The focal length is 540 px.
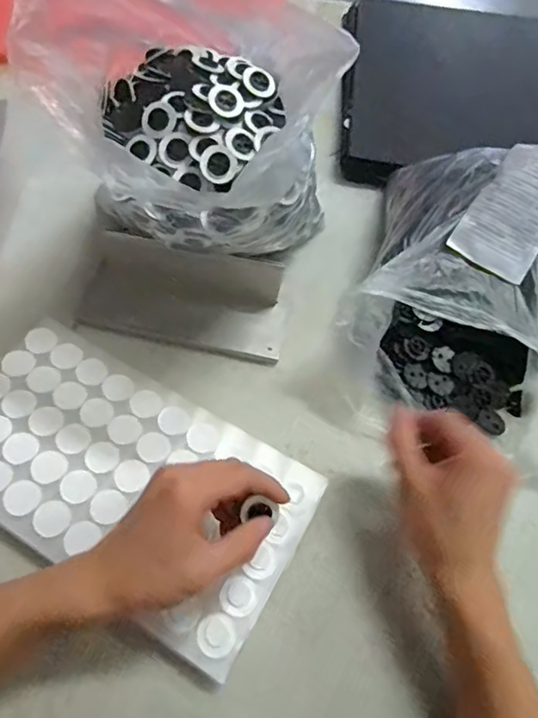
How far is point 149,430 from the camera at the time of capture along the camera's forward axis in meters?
0.440

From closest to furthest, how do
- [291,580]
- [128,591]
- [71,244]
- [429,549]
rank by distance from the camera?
[128,591], [429,549], [291,580], [71,244]

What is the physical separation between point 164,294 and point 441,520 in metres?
0.327

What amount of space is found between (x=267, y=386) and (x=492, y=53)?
2.423ft

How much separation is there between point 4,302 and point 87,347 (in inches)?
4.49

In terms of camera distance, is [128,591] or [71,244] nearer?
[128,591]

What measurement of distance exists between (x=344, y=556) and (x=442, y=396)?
0.577 ft

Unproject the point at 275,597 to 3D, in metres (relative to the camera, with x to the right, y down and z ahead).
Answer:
(0.004, 0.174, 0.401)

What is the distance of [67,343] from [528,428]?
16.43 inches

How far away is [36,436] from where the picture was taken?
1.393 ft

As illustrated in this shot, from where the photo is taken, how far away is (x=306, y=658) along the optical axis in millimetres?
386

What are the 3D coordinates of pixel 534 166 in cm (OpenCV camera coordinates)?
(22.3, -16.3, 46.6)

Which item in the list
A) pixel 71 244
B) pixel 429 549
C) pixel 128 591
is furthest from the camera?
pixel 71 244

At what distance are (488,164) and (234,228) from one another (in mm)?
277

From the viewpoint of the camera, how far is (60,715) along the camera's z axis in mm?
348

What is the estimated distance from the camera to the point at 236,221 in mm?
391

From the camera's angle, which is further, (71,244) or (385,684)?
(71,244)

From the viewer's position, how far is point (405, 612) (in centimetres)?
41.0

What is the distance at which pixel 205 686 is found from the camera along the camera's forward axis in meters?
0.367

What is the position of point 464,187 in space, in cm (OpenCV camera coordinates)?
(18.3, -16.2, 51.5)

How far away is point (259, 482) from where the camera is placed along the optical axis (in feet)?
1.158

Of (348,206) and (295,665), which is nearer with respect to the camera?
(295,665)

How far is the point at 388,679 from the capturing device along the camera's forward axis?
38.7 centimetres
